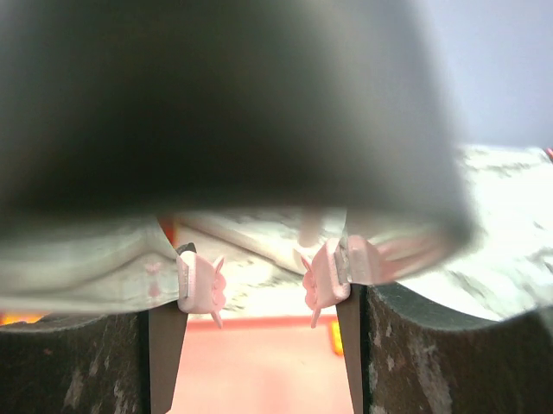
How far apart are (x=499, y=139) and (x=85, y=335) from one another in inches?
27.37

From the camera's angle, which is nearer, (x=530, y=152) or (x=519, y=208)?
(x=519, y=208)

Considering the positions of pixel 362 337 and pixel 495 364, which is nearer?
pixel 495 364

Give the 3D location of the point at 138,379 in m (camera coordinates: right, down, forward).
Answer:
(-0.035, 0.043, 0.084)

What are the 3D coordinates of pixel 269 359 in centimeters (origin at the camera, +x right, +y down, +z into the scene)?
(-0.9, 14.0, 31.5)

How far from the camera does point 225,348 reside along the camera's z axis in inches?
12.73

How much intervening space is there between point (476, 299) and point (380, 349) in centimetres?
35.0

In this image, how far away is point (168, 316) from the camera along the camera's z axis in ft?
0.343

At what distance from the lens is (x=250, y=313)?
355mm

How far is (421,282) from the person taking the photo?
38.4cm

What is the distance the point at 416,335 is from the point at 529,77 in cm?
62.5

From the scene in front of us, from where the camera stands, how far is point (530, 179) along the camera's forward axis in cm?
52.5

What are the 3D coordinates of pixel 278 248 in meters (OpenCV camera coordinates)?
(-0.001, 0.044, 0.383)

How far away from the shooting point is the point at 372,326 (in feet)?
0.286

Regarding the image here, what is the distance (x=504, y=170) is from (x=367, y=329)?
22.62 inches

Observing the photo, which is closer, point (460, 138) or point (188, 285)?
point (188, 285)

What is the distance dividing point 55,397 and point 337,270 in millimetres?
81

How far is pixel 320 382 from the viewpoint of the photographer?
0.988 ft

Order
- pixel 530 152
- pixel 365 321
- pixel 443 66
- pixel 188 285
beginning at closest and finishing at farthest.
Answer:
pixel 365 321 < pixel 188 285 < pixel 443 66 < pixel 530 152

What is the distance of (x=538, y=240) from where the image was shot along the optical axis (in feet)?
1.421

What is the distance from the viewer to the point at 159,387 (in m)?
0.097

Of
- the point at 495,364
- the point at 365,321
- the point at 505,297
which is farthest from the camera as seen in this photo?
the point at 505,297

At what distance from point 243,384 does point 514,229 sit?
39.7 centimetres
